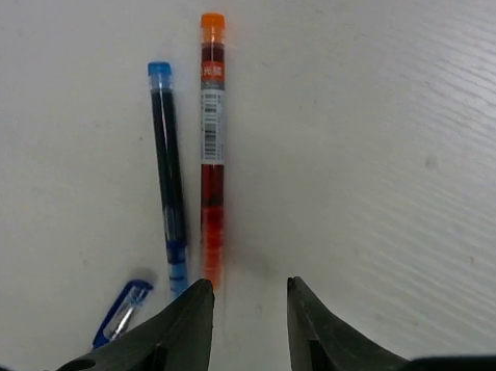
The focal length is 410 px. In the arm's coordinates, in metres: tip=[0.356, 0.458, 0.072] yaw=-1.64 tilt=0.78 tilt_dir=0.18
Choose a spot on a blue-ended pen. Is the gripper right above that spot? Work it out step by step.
Blue-ended pen: pixel (159, 70)
Going straight down, the gripper lands at: (269, 269)
Gap right in the picture ≈ -0.042 m
Gap up in the picture ≈ 0.084 m
Picture right, in the arm's axes = (cos(yaw), sin(yaw)) = (cos(-1.64), sin(-1.64)) = (-0.069, -0.998)
Picture up, in the arm's axes = (-sin(yaw), cos(yaw)) = (0.998, -0.069)
Move = gap right × picture right + gap up × picture up = -0.042 × (-0.069, -0.998) + 0.084 × (0.998, -0.069) = (0.087, 0.036) m
Goal = tip + move = (0.356, 0.458) + (0.087, 0.036) = (0.443, 0.494) m
Distance to move = √(0.087² + 0.036²) = 0.094 m
Lined up (within 0.02 m)? 0.094 ≥ 0.02, so no
